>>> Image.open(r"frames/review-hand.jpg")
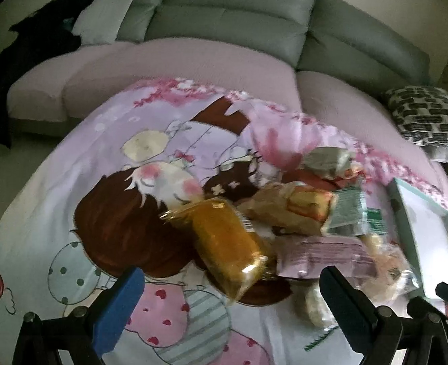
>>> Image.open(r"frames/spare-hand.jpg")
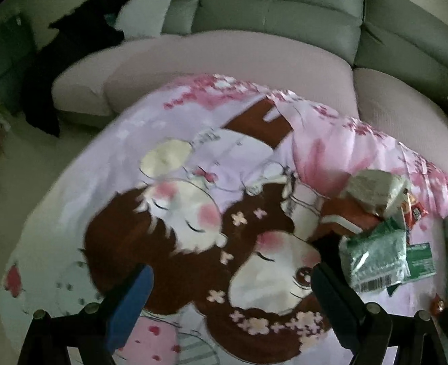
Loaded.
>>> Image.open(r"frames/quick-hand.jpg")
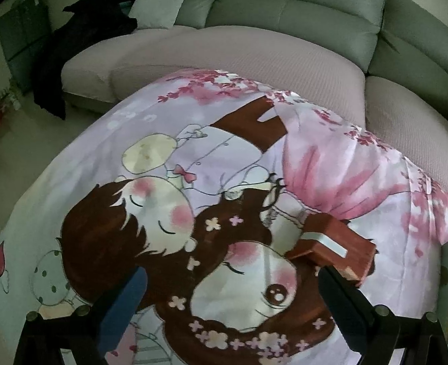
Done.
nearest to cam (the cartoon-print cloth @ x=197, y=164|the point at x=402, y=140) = cartoon-print cloth @ x=197, y=164
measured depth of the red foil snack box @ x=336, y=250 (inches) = 6.0
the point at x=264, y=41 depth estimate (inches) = 22.4
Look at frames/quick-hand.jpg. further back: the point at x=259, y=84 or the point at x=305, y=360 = point at x=259, y=84
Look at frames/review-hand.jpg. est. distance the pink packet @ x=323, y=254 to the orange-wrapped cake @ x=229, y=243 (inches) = 3.3
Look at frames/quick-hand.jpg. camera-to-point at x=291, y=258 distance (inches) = 6.7
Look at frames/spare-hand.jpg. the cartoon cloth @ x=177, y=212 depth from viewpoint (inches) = 8.0
